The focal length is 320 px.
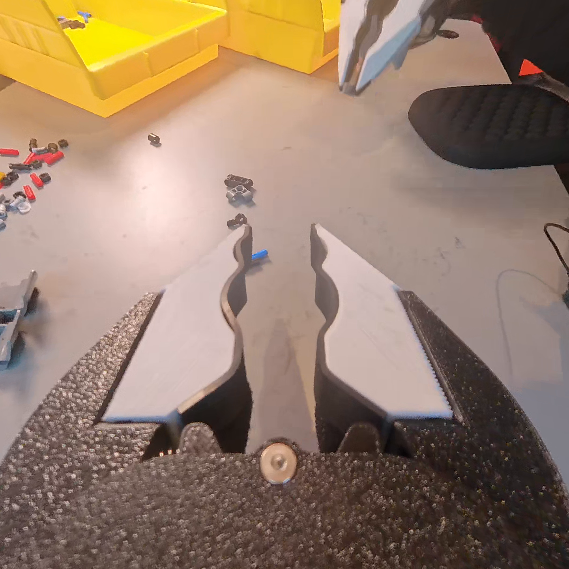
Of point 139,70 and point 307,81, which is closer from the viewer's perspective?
point 139,70

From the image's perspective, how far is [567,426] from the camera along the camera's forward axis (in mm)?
171

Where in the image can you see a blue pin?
[259, 255]

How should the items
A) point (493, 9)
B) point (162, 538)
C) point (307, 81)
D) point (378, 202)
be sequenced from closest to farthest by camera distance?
1. point (162, 538)
2. point (378, 202)
3. point (493, 9)
4. point (307, 81)

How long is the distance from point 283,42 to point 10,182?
1.068 feet

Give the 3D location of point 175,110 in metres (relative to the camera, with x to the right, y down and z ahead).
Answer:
(-0.117, -0.188, 0.328)

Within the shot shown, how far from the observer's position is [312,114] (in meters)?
0.33

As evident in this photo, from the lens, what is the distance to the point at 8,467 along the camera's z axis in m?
0.14

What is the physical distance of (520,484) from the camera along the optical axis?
0.182ft

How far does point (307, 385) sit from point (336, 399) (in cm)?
11.0

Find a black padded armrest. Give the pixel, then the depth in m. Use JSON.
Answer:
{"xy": [504, 127], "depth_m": 0.291}

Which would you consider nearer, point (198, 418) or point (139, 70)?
point (198, 418)

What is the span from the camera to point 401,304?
92 mm

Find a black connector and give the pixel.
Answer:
[237,220]

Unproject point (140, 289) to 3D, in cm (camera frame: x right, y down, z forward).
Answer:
(-9.4, 0.2, 21.0)

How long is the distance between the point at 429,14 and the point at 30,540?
0.33 meters

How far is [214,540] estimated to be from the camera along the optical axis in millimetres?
47

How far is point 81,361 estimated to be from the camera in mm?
183

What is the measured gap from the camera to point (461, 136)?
0.934 ft

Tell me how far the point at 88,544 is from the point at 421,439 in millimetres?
55
